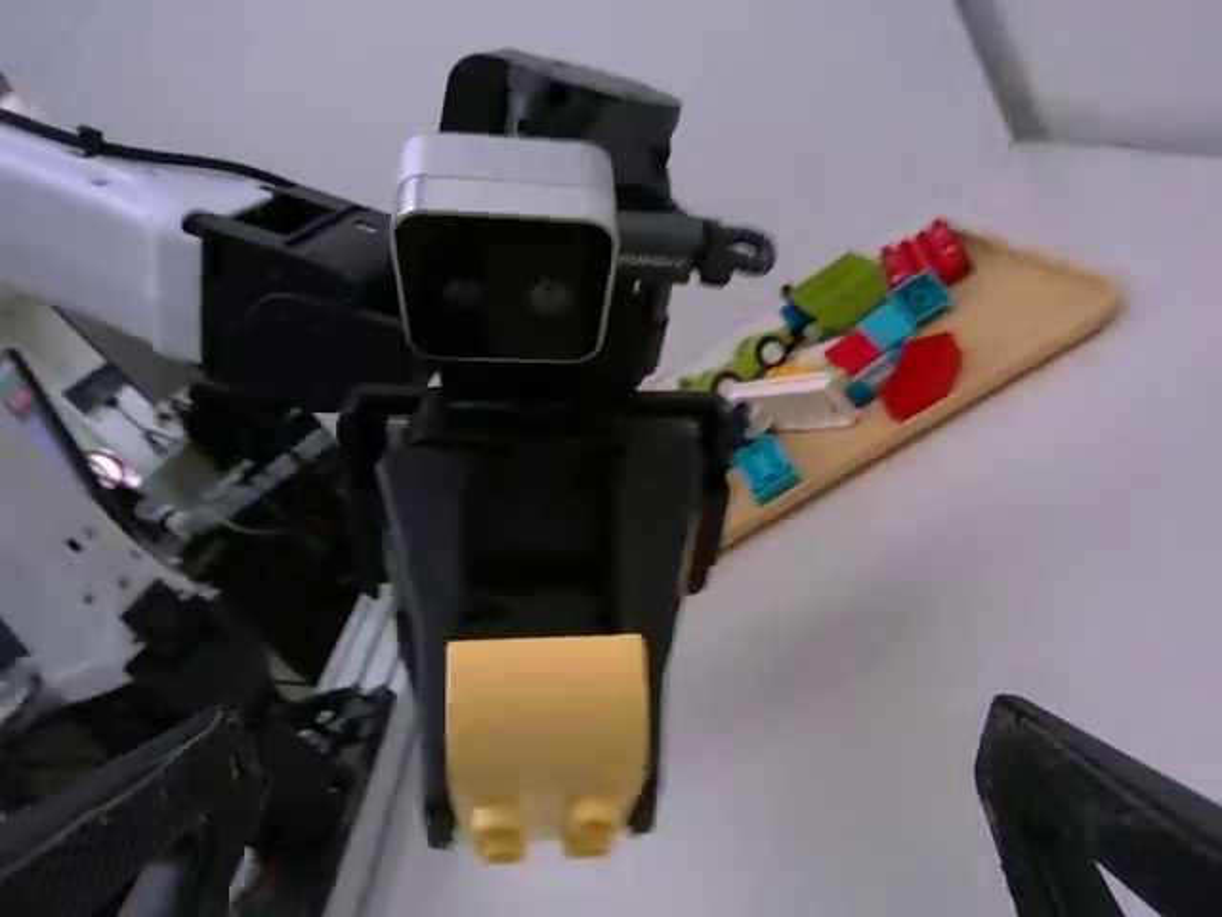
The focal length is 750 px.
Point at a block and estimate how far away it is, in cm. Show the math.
Position in the image: (550, 719)
Opposite edges: (445, 753), (647, 744)
Apparent size = √((647 - 445)² + (753 - 744)²) = 202 px
Physical size ≈ 3.2 cm
Depth = focal length × physical size / apparent size = 750 × 3.2 / 202 = 11.9 cm
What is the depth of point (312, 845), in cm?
44.6
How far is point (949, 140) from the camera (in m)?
0.752
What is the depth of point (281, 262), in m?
0.238
